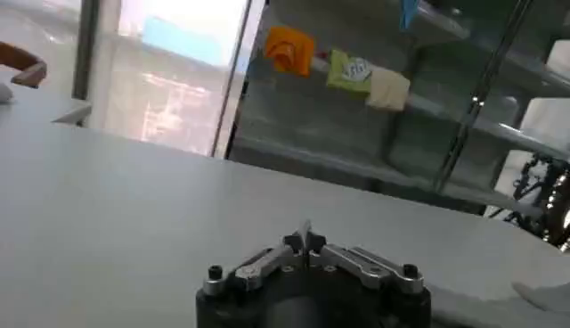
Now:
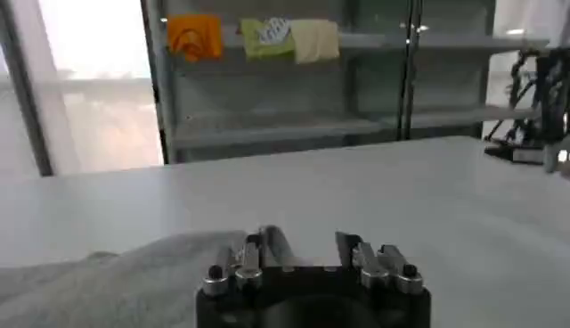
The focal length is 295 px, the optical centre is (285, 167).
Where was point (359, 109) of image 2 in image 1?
[390, 159]
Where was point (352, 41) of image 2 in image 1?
[417, 101]
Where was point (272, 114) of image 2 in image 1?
[315, 138]
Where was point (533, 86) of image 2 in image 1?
[539, 187]
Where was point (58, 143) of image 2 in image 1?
[98, 96]
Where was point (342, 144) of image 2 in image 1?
[368, 188]
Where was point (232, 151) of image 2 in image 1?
[266, 159]
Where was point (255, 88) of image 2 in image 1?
[307, 109]
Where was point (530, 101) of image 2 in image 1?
[532, 199]
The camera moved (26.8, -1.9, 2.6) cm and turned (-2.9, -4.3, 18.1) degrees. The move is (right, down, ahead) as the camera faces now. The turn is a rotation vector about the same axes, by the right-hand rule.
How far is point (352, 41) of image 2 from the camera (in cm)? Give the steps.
Match in image 1: (417, 101)
Lens distortion: small
Without the rotation = (417, 101) rotated by (2.9, 4.3, -18.1) degrees = (415, 39)
Shift in x = 415 − 352 = 63 px
Pixels from centre = 415 − 285 = 130 px
Depth = (focal length × move right − pixels from centre × move ahead) / shift = (295 × 26.8 − 130 × 2.6) / 63 = (7906 − 338) / 63 = 7568 / 63 = 120.1 cm
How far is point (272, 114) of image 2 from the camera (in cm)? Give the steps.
Match in image 1: (315, 138)
Lens distortion: small
Without the rotation = (315, 138) rotated by (2.9, 4.3, -18.1) degrees = (324, 111)
Shift in x = 324 − 272 = 52 px
Pixels from centre = 324 − 285 = 39 px
Depth = (focal length × move right − pixels from centre × move ahead) / shift = (295 × 26.8 − 39 × 2.6) / 52 = (7906 − 101.4) / 52 = 7804.6 / 52 = 150.1 cm
